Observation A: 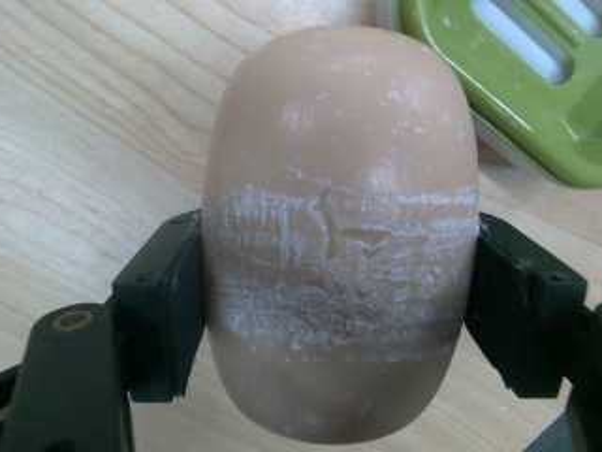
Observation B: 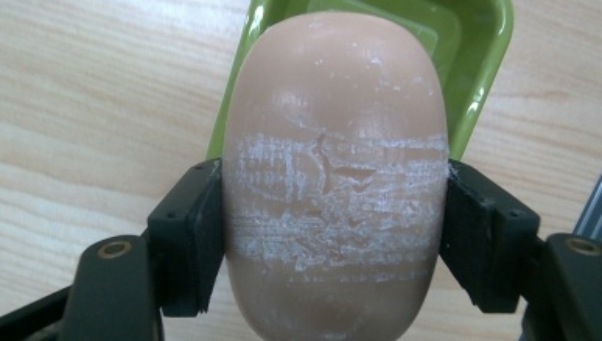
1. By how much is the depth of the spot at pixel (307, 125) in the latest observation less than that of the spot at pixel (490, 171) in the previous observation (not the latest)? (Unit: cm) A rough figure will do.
8 cm
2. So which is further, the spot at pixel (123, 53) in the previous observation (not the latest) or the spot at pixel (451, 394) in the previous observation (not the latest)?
The spot at pixel (451, 394) in the previous observation (not the latest)
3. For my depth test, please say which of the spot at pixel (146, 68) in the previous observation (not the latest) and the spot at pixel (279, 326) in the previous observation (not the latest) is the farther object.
The spot at pixel (146, 68) in the previous observation (not the latest)
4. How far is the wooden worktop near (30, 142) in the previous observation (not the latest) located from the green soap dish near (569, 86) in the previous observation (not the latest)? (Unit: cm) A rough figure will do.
18 cm
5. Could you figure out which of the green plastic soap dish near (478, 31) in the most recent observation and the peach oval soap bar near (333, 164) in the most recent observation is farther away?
The green plastic soap dish
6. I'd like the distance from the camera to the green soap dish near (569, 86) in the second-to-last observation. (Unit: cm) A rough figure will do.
13 cm
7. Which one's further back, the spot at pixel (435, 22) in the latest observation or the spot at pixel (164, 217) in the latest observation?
The spot at pixel (435, 22) in the latest observation
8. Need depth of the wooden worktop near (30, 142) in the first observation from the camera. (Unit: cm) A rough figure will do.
14 cm
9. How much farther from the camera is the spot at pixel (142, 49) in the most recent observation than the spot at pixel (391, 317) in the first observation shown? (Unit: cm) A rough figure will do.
8 cm
